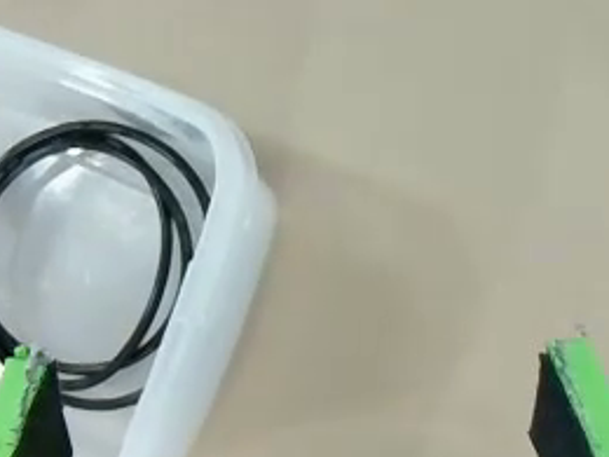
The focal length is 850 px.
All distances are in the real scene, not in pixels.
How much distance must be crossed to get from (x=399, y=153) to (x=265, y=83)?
0.285ft

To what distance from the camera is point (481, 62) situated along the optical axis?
0.434m

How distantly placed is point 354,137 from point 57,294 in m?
0.196

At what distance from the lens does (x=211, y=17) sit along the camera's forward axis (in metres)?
0.485

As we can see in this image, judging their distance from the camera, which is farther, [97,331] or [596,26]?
[97,331]

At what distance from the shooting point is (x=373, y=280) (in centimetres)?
43.9

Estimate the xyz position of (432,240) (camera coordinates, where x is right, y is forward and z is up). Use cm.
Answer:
(6.5, 43.2, -0.6)

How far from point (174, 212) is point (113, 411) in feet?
0.384

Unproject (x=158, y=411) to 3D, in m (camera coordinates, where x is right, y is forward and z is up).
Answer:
(-0.060, 0.343, -0.076)

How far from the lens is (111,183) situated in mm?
482

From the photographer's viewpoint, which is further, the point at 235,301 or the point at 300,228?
the point at 300,228

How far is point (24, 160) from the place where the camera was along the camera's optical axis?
47.0 cm

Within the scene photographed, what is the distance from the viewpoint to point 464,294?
0.424 meters

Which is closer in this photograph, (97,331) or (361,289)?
(361,289)

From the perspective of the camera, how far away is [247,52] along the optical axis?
475 millimetres

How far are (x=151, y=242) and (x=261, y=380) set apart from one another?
0.098 meters

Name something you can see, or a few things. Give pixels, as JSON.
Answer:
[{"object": "clear plastic bin", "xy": [223, 298]}]

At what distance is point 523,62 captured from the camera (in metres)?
0.428
